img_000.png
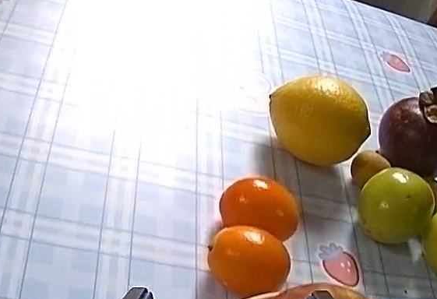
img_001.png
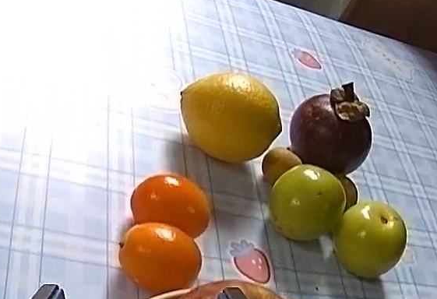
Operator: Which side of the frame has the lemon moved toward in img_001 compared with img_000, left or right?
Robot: left
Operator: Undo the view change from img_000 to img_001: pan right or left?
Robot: left
